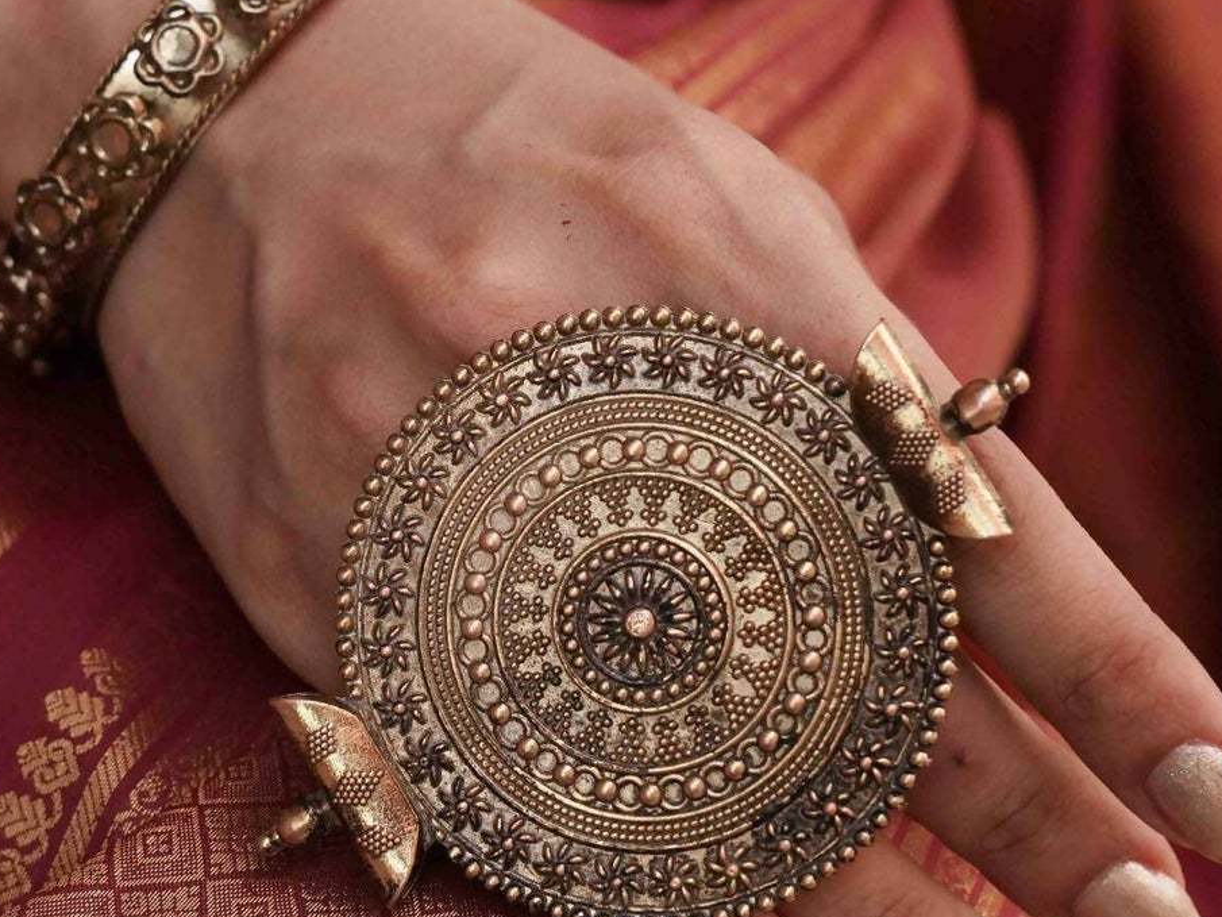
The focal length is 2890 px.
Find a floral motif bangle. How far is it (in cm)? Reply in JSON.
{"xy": [189, 80], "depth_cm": 30.4}
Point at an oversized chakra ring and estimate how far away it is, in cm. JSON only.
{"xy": [647, 619], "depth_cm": 28.1}
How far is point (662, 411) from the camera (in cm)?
28.3
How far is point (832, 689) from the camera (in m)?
0.280
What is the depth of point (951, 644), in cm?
27.7
